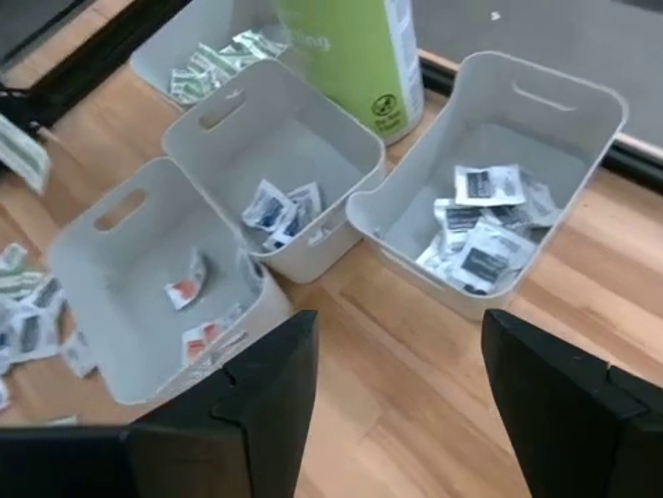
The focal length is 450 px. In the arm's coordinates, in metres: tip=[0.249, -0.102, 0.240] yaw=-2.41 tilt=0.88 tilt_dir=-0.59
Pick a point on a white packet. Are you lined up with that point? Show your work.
White packet: at (489, 186)
Going straight down, the gripper lands at: (475, 431)
Gap right in the image ≈ 0.033 m
Gap up in the image ≈ 0.196 m
Image right, in the arm's axes = (cos(yaw), sin(yaw)) = (cos(-2.41), sin(-2.41)) = (-0.744, -0.668)
Image up, in the arm's axes = (-sin(yaw), cos(yaw)) = (0.668, -0.744)
Move = gap right × image right + gap up × image up = 0.033 × (-0.744, -0.668) + 0.196 × (0.668, -0.744) = (0.106, -0.168) m
Goal = tip + move = (0.249, -0.102) + (0.106, -0.168) = (0.355, -0.270) m
Length of the move = √(0.106² + (-0.168)²) = 0.199 m
Lined up (within 0.02 m)? 0.199 ≥ 0.02, so no
